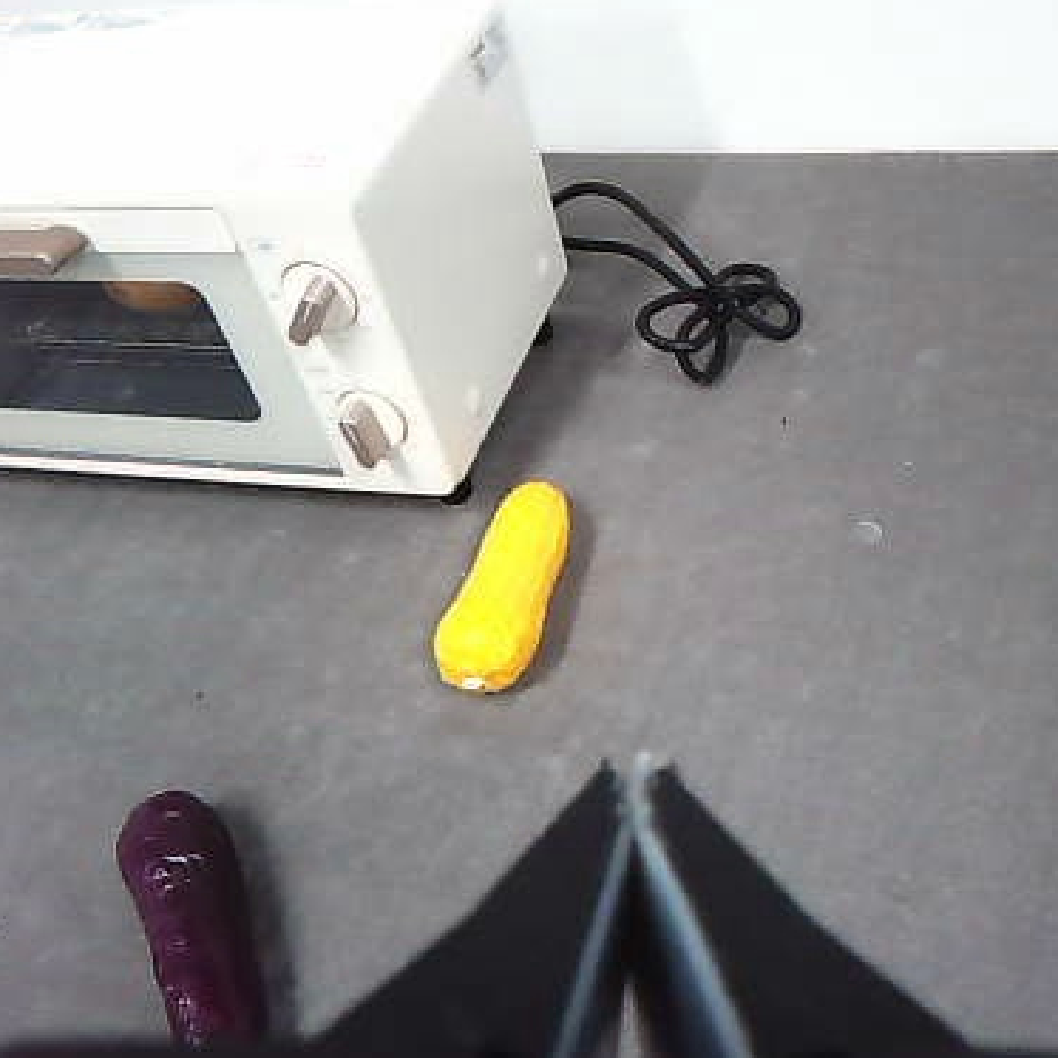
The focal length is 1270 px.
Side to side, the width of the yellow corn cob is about 1.6 in.
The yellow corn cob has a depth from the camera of 23.1 in.
